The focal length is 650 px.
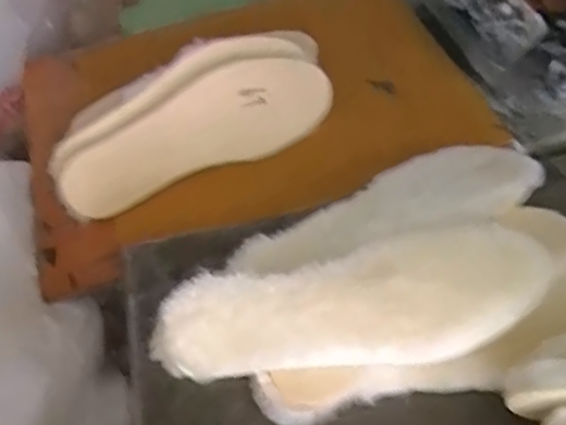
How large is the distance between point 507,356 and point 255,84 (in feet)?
1.17

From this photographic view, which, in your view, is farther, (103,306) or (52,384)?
(103,306)

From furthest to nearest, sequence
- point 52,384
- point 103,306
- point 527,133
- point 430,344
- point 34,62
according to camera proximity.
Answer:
point 34,62
point 527,133
point 103,306
point 52,384
point 430,344

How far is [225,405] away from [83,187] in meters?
0.26

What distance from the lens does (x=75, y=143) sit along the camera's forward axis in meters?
0.65

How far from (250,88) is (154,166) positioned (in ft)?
0.41

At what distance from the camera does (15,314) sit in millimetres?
539

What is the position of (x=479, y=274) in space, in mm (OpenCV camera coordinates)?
(145, 45, 470)

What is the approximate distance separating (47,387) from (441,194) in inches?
14.08

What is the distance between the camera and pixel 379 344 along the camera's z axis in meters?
0.46

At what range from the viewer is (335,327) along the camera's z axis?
46.8cm

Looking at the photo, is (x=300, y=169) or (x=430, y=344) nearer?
(x=430, y=344)

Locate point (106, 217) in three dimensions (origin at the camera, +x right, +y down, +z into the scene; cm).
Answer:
(-17.3, 0.5, 64.4)

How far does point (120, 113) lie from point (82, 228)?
11.9 cm

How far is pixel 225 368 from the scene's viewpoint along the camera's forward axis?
47.6cm

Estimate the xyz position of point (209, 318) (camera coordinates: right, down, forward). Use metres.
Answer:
(-0.054, 0.078, 0.476)

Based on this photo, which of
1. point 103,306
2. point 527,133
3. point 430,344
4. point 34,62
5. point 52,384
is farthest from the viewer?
point 34,62

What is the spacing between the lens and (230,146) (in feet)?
2.19

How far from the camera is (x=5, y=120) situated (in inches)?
31.31

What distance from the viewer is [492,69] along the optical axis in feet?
2.19

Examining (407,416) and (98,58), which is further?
(98,58)

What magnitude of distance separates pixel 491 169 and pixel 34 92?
1.843 feet

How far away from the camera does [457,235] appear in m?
0.49
